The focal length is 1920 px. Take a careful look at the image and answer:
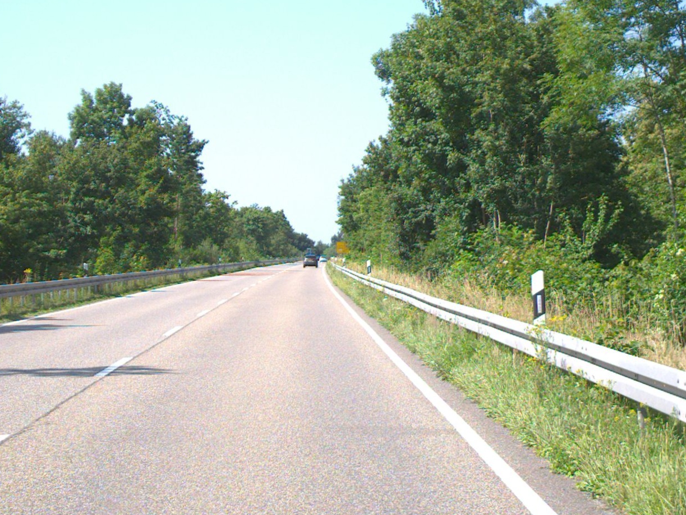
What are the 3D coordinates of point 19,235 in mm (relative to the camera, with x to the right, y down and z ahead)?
(-12284, -829, 72935)

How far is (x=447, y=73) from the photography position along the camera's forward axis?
58215 millimetres

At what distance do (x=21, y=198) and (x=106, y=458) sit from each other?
60.3 m

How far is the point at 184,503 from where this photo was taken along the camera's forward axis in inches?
464

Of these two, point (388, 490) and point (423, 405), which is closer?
point (388, 490)

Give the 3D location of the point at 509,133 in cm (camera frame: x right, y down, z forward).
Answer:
(484, -357, 5601)

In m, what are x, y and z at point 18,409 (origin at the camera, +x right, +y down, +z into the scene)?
(-3.17, 1.47, 18.72)

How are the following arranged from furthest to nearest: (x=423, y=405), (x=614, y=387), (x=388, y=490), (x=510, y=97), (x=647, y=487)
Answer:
(x=510, y=97) → (x=423, y=405) → (x=614, y=387) → (x=388, y=490) → (x=647, y=487)

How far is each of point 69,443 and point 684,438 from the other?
220 inches

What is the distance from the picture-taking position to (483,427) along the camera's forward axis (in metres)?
17.0

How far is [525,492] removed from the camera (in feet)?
40.3

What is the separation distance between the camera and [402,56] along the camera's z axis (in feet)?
249

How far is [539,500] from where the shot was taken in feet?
39.3

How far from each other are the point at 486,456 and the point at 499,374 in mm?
4901

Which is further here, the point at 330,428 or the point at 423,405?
the point at 423,405

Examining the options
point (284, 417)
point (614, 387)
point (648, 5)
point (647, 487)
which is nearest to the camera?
point (647, 487)

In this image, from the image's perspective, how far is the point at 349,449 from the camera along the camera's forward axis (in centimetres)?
1506

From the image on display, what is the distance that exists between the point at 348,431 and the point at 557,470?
3267mm

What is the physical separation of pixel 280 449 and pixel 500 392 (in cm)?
419

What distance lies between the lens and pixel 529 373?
19.6 m

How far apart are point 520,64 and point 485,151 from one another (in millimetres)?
4710

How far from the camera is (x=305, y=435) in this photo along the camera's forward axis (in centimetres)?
1622

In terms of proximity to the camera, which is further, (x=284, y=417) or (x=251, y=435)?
(x=284, y=417)
